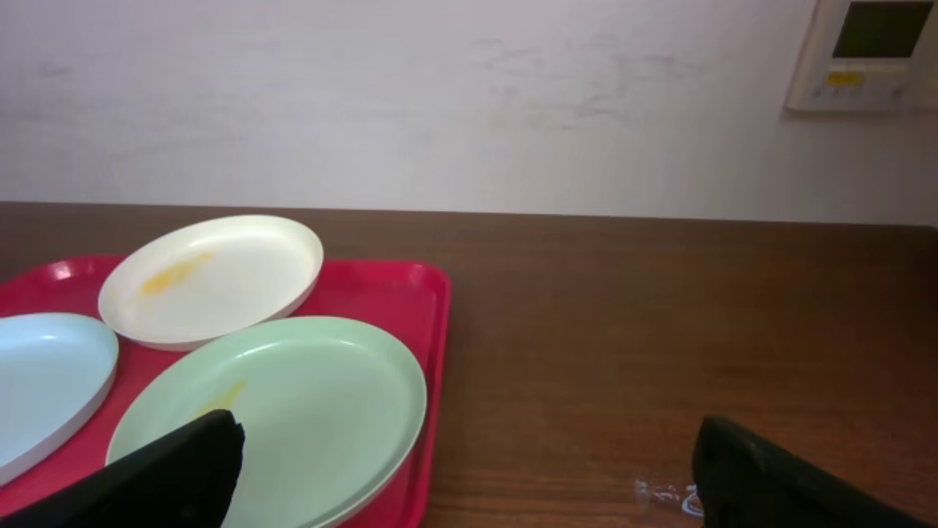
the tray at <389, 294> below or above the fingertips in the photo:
above
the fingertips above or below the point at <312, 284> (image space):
below
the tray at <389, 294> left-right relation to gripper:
left
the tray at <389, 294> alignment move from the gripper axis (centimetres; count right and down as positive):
-7.4, 14.4
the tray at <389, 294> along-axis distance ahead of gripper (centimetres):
32.7
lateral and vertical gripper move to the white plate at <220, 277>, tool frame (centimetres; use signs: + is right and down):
-24.2, 13.5
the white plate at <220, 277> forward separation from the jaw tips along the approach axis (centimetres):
34.2
